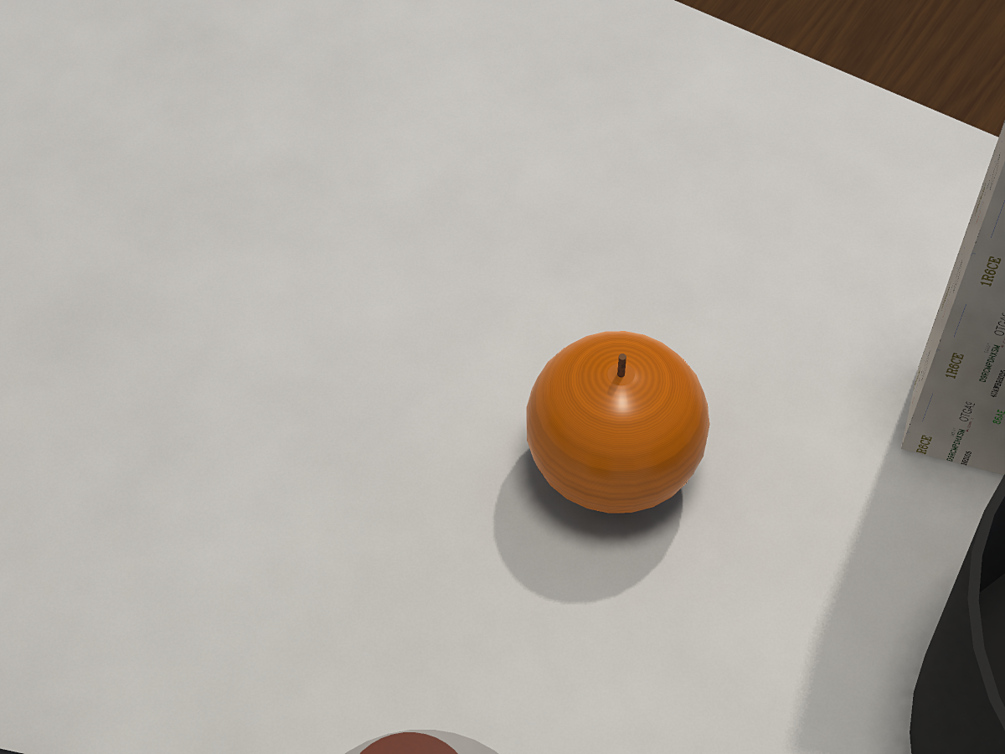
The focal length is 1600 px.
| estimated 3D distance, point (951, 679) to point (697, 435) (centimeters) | 12.1 |
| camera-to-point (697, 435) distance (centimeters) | 53.5 |
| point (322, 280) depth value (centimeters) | 62.8 |
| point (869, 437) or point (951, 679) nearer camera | point (951, 679) |
